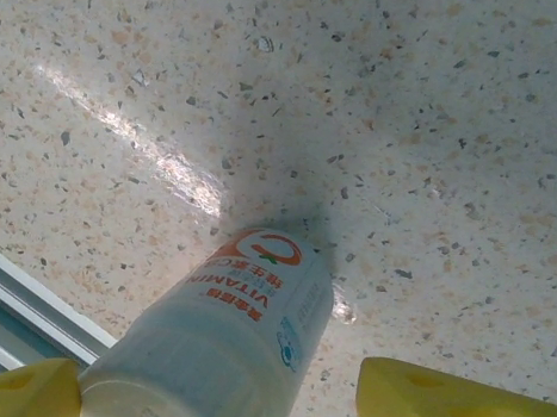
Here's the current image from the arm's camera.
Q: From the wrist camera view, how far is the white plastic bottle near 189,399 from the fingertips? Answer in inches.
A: Approximately 0.3 in.
